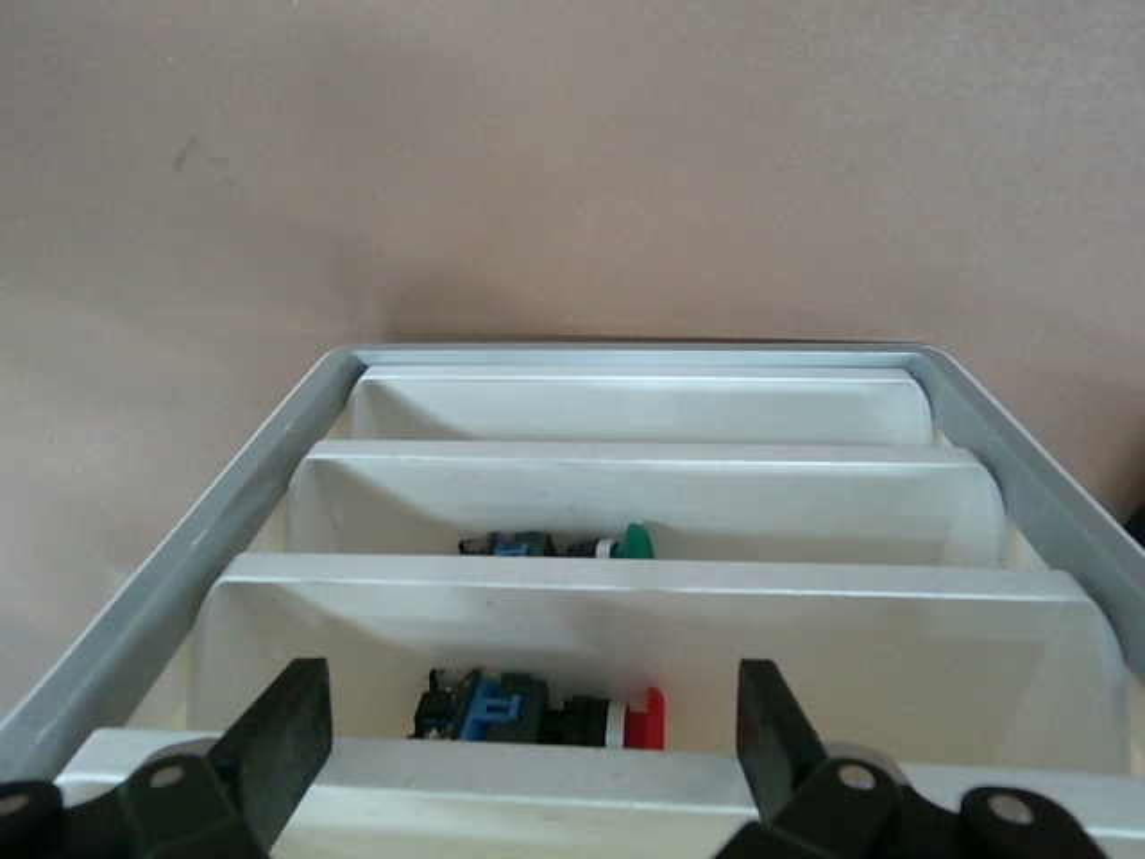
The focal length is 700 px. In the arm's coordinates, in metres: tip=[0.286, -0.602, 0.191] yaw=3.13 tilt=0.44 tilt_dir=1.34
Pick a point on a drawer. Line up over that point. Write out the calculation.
Drawer: pixel (537, 779)
Going straight down, the gripper lands at: (534, 699)
Error right in the image ≈ 0.004 m
Error up in the image ≈ -0.002 m
Image right, in the arm's axes = (cos(yaw), sin(yaw)) = (cos(3.13), sin(3.13)) = (-1.000, 0.012)
Image up, in the arm's axes = (-sin(yaw), cos(yaw)) = (-0.012, -1.000)
Move = error right · image right + error up · image up = 0.004 · (-1.000, 0.012) + (-0.002) · (-0.012, -1.000) = (-0.004, 0.002) m
Target = tip + move = (0.286, -0.602) + (-0.004, 0.002) = (0.282, -0.600) m
Length of the move = √((-0.004)² + 0.002²) = 0.004 m
Lined up before moving (within 0.02 m)? 0.004 < 0.02, so yes
